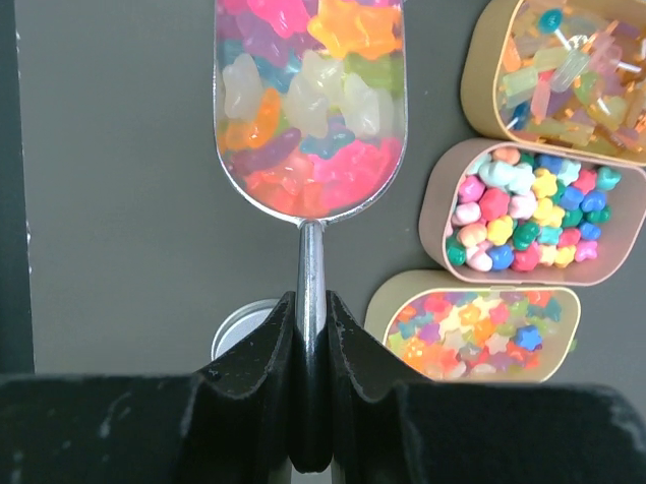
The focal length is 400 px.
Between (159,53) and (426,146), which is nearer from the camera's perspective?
(159,53)

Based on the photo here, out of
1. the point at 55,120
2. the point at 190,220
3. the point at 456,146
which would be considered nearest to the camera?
the point at 55,120

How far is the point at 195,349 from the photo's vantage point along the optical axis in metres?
0.291

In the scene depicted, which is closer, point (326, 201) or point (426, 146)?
point (326, 201)

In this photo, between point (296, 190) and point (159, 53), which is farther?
point (159, 53)

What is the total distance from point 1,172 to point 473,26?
309 millimetres

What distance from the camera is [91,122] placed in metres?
0.225

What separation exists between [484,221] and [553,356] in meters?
0.159

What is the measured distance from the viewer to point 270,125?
0.115 meters

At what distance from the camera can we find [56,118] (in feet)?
0.719

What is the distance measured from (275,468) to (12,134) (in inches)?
9.48

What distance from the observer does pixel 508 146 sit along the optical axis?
0.933 feet

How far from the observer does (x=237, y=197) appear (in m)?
0.264

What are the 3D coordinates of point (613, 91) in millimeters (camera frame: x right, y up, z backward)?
(220, 114, -300)

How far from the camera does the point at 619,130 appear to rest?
308 millimetres

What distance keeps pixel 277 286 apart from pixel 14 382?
260mm

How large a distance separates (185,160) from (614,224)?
35.1cm

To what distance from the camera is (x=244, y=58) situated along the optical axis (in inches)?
4.42

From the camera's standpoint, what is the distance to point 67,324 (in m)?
0.258

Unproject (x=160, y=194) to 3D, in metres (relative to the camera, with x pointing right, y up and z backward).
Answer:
(-0.102, 0.030, -0.249)

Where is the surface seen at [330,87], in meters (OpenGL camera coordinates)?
(0.002, 0.044, -0.114)

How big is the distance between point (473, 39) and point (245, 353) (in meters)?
0.269

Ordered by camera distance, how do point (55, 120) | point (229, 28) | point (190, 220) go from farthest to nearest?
point (190, 220)
point (55, 120)
point (229, 28)
